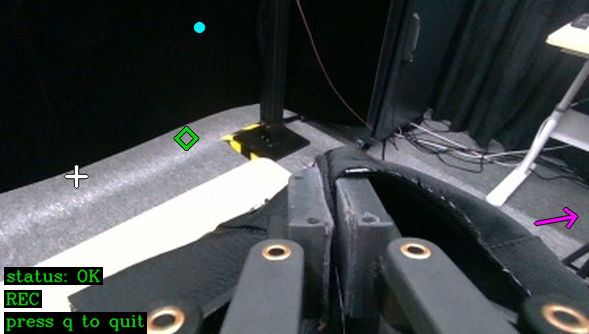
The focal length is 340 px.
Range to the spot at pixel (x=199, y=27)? 1.41 m
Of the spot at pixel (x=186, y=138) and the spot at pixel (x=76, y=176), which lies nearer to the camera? The spot at pixel (x=76, y=176)
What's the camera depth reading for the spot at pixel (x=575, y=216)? 1.56 m
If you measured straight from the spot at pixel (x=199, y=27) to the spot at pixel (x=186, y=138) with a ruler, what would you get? 0.60 m
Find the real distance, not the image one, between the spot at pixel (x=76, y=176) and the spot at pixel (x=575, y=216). 2.26 m
